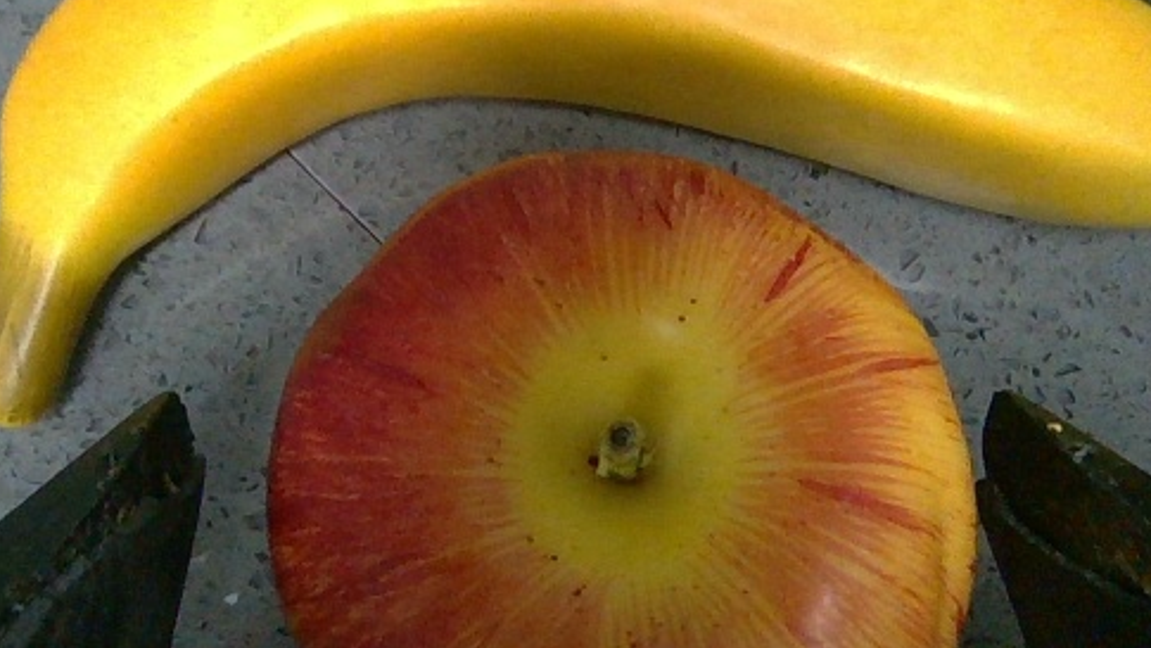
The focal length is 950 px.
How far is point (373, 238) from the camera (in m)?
0.16
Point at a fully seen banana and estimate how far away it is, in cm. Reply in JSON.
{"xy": [824, 22], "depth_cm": 12.9}
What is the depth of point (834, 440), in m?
0.08
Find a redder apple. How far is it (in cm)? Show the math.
Position in the image: (622, 490)
Edges: (274, 458), (967, 458)
Size in the image = 967 - 274 = 693 px
True size ≈ 6.0 cm
Distance = focal length * true size / size in the image = 950 * 6.0 / 693 = 8.2 cm
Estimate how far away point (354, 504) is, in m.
0.08
